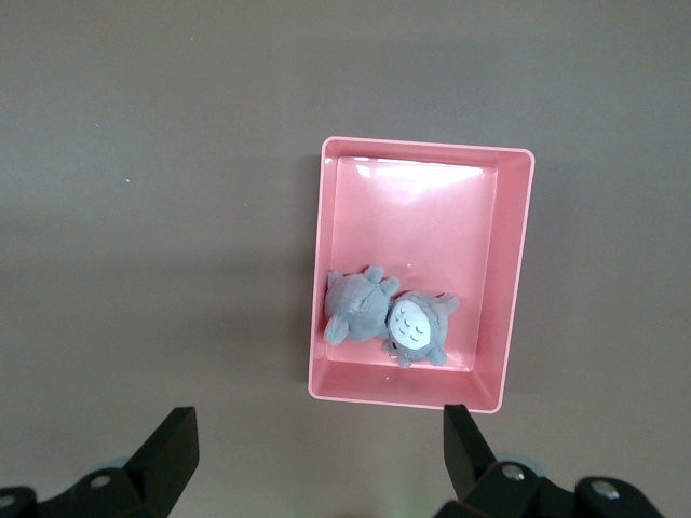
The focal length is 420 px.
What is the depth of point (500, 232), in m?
0.546
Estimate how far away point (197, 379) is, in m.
0.636
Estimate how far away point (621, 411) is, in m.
0.605
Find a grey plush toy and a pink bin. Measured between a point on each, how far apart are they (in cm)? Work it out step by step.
Grey plush toy: at (418, 315), depth ≈ 53.9 cm
Pink bin: at (435, 213), depth ≈ 57.8 cm
Offset in the image plane ≈ 14.0 cm
Depth offset = 57.8 - 53.9 = 3.9 cm
Straight-line distance = √(offset in the image plane² + depth offset²) = √(14.0² + 3.9²) = 14.5 cm
